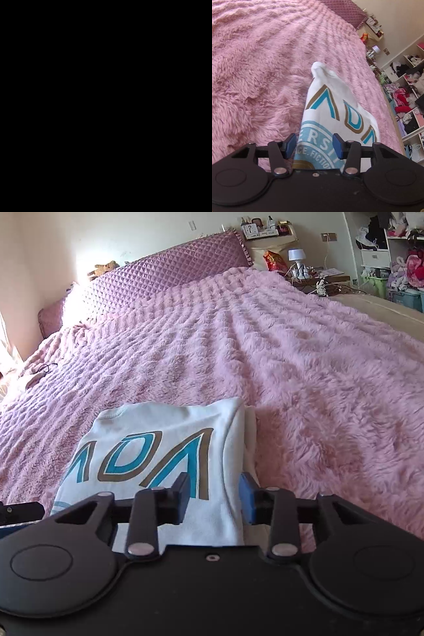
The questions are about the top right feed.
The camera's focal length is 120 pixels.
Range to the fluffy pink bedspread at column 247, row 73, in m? 0.17
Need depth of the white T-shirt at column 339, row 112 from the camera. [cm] 23
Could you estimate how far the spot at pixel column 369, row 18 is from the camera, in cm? 150
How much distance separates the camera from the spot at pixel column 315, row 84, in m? 0.25
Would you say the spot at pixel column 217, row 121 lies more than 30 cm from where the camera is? No
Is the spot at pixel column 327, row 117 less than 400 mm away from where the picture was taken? Yes
